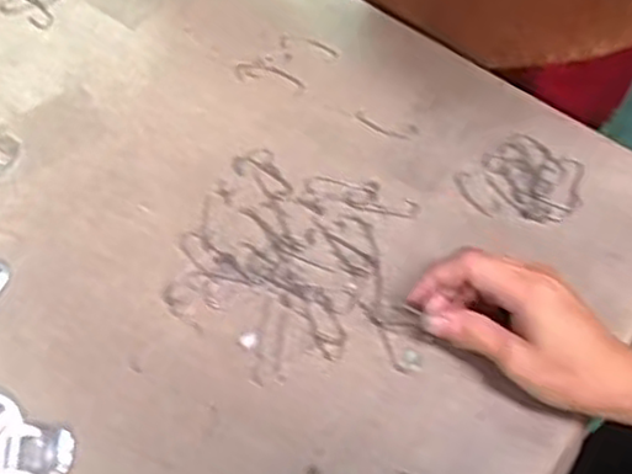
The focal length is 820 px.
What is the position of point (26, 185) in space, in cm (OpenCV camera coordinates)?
(-18.5, -3.3, 52.8)

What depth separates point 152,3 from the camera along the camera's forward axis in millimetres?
602

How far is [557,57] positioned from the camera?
566 millimetres

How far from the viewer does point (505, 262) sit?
1.432 ft

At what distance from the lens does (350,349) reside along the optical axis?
1.566 feet

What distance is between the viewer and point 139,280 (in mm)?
497

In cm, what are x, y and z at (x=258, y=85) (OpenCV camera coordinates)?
(-4.0, -10.5, 57.1)

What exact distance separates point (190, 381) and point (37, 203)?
15.7 cm

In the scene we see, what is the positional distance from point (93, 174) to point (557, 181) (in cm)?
30.3

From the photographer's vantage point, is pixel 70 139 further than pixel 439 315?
Yes

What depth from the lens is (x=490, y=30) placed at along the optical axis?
574 mm

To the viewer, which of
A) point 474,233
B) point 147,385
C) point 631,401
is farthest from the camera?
point 474,233

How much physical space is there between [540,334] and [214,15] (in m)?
0.33

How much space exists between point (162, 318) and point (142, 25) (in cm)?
22.9

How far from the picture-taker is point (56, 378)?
1.524 ft

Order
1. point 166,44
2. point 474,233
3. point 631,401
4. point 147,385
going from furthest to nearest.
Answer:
point 166,44 > point 474,233 > point 147,385 > point 631,401

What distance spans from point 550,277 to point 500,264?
2.7cm

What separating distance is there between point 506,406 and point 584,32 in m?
0.26

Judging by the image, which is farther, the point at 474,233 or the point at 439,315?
the point at 474,233

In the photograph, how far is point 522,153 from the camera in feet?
1.78

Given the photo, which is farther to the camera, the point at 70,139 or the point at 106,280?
the point at 70,139

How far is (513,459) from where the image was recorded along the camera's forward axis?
44.5 cm

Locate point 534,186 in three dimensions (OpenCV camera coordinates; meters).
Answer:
(0.143, -0.033, 0.533)
